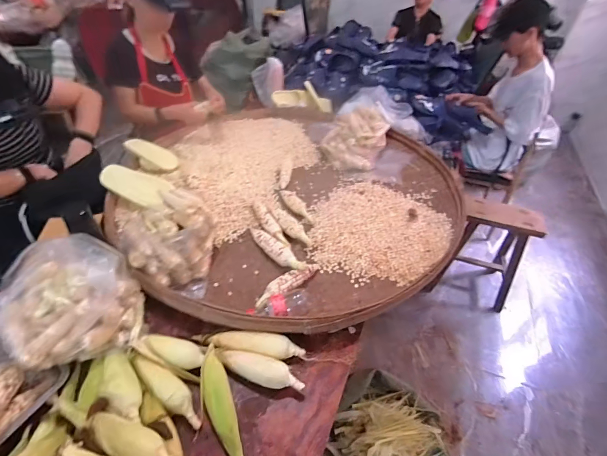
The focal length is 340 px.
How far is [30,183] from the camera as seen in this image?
1.04 meters

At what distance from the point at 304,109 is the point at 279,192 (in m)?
0.79

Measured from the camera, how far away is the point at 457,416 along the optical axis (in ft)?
4.77

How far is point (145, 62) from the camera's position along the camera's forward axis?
137.1 cm

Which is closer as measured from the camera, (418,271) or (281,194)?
(418,271)

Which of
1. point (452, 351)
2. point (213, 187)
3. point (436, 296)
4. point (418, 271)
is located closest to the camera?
point (418, 271)

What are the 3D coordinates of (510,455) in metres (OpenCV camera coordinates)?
(0.837, 0.921, 1.358)

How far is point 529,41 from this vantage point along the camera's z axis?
165.9cm

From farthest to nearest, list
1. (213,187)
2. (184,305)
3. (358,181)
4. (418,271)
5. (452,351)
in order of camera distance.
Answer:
1. (452,351)
2. (358,181)
3. (213,187)
4. (418,271)
5. (184,305)

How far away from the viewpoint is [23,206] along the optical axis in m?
1.03

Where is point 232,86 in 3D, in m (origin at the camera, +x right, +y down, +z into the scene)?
(-0.512, -1.022, 2.423)

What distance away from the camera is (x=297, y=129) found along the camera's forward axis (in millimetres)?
1705

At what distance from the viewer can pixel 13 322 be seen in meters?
0.67

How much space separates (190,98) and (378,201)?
93.5cm

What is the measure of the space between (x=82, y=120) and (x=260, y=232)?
2.667 ft

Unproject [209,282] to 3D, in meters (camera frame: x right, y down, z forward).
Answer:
(-0.263, 0.153, 0.938)

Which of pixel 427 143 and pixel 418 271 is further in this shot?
pixel 427 143

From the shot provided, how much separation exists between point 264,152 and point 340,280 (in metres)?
0.73

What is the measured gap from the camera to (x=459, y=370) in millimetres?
1546

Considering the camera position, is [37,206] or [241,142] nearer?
[37,206]

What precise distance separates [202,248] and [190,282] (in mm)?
104

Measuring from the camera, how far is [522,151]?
73.34 inches

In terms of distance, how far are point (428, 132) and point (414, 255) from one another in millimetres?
854
